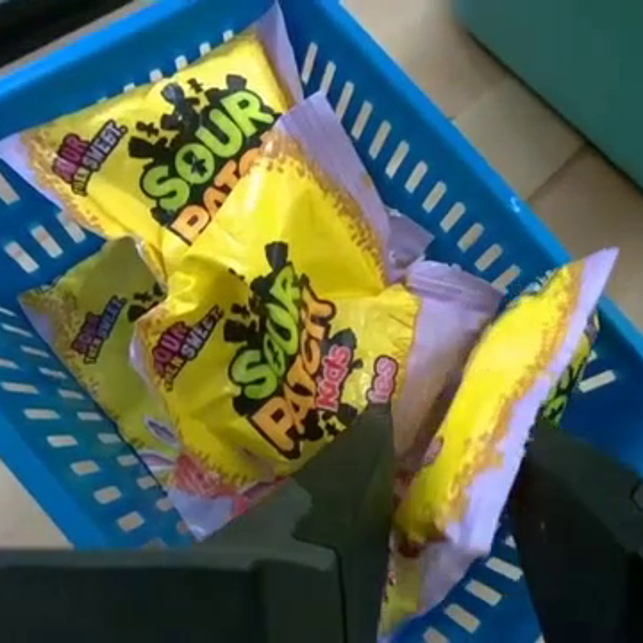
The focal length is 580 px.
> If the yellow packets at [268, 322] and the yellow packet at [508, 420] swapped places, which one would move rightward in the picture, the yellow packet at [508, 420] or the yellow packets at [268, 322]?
the yellow packets
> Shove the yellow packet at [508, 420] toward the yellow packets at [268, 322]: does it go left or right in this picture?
left
